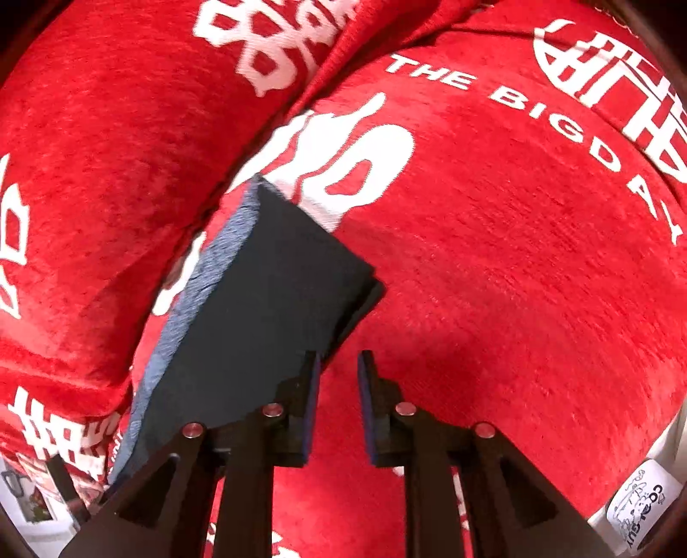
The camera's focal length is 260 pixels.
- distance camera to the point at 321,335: 17.4 cm
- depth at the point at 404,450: 6.8 cm
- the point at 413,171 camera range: 16.7 cm
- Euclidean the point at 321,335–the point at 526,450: 15.2 cm
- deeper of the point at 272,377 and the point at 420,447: The point at 272,377
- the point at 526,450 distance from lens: 10.4 cm
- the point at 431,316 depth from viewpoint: 14.7 cm
